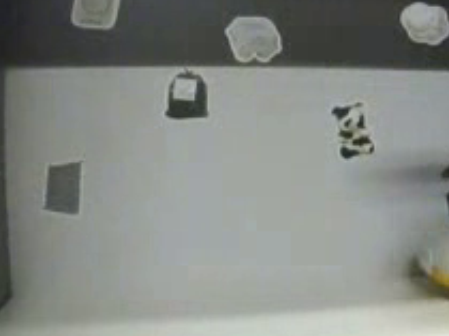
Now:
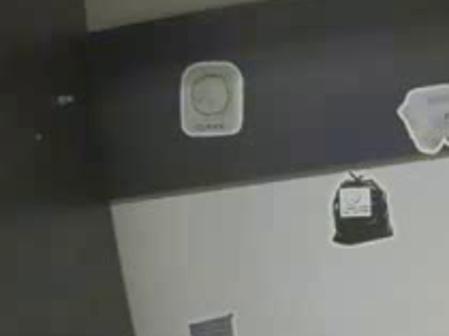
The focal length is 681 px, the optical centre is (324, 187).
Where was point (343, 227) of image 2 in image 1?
[173, 106]
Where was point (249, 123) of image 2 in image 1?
[119, 23]
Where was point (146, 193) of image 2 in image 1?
[35, 63]
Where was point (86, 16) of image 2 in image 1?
out of view
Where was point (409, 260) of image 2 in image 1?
[217, 137]
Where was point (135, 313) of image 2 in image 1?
[9, 154]
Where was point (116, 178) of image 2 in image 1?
[15, 49]
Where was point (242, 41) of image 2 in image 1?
out of view
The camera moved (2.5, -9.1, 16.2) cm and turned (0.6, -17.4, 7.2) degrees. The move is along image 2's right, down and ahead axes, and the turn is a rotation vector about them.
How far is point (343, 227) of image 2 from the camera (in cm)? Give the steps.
Match in image 1: (173, 106)
Lens distortion: too large to triangulate
Estimated depth: about 40.0 cm
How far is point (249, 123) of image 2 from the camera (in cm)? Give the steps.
Match in image 1: (119, 23)
Lens distortion: too large to triangulate
Estimated depth: about 40.0 cm
